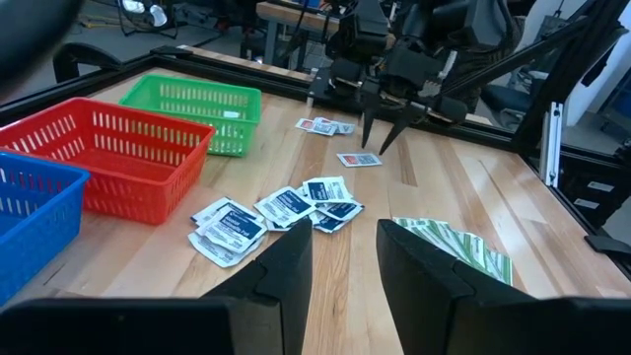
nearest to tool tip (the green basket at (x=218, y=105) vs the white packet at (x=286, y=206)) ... white packet
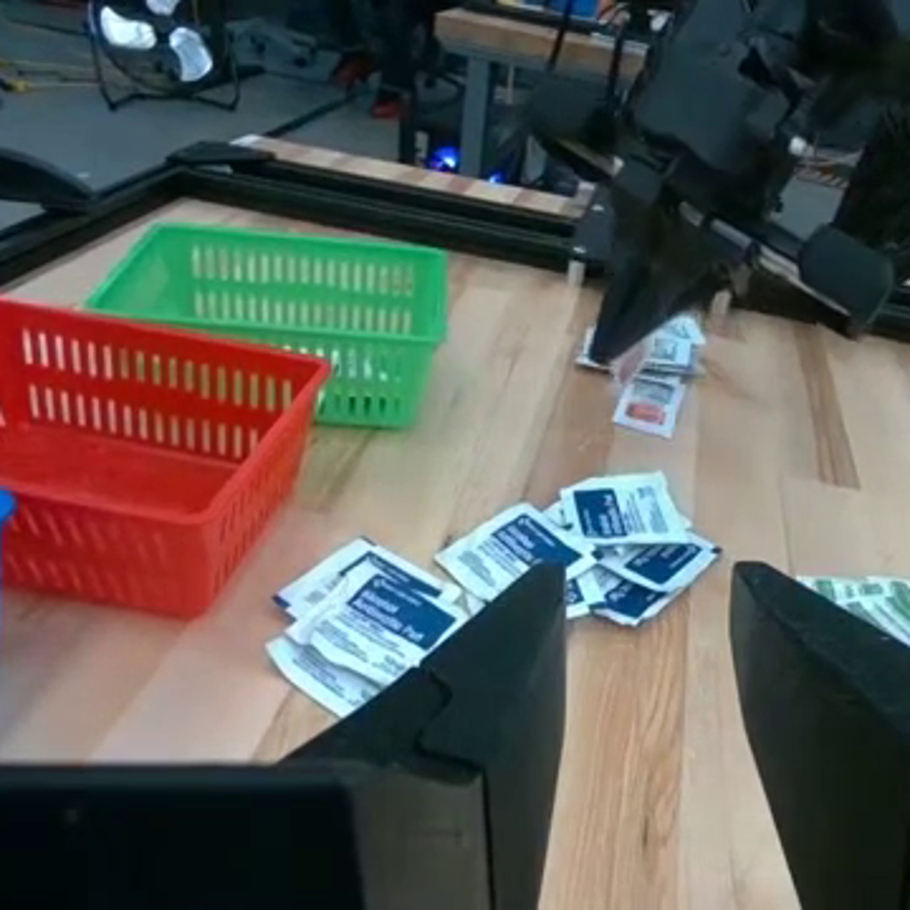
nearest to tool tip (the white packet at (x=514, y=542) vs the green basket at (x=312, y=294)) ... white packet
